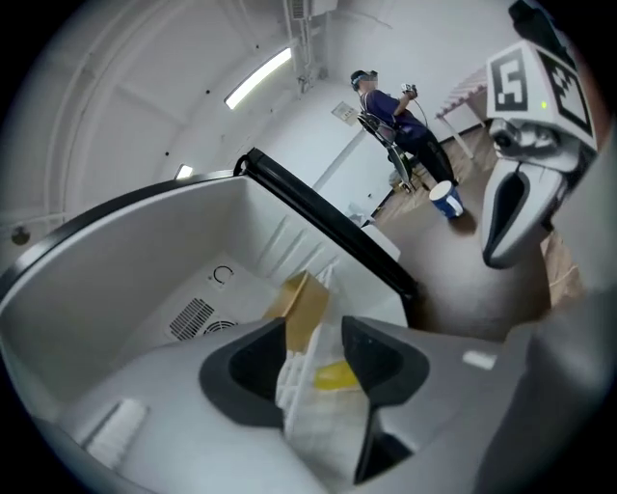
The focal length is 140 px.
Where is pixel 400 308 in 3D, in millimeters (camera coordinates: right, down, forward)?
(195, 135, 274)

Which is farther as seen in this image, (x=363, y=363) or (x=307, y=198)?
(x=307, y=198)

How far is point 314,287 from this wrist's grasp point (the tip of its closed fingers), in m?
0.086

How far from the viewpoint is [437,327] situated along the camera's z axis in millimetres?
212

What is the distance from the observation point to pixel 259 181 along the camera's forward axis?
26.6cm

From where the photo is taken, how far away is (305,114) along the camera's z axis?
2.559m

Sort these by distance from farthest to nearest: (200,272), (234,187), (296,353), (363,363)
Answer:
(200,272), (234,187), (296,353), (363,363)

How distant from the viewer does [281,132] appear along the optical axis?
2.681m

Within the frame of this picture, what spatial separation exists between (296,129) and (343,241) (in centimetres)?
349.8

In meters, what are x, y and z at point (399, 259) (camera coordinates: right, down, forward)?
(0.301, 0.043, 0.451)

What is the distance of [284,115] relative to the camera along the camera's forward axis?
2.545 meters

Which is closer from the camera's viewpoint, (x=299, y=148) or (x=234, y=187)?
(x=234, y=187)

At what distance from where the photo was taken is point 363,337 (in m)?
0.067

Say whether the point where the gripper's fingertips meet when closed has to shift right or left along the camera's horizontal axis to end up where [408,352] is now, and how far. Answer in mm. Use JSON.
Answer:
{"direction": "right", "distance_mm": 27}

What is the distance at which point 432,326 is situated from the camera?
22.3cm

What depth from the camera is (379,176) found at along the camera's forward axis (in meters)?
2.934

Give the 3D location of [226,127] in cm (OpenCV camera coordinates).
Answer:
(-148.5, -207.8, 191.2)

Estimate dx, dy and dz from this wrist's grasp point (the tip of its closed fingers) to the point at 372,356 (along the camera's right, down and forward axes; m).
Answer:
(0.022, 0.000, -0.052)

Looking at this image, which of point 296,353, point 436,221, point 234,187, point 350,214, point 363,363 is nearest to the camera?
point 363,363

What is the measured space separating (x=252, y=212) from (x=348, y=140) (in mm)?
3459

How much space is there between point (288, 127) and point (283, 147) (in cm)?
46.3

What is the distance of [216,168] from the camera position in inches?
96.21

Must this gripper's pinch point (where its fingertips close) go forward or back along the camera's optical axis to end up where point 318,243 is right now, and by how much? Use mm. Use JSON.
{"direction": "forward", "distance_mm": 170}

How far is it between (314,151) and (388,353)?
347.2cm

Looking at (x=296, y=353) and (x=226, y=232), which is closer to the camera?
(x=296, y=353)

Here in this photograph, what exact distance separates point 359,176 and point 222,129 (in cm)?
284.6

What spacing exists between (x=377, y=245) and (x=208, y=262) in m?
0.387
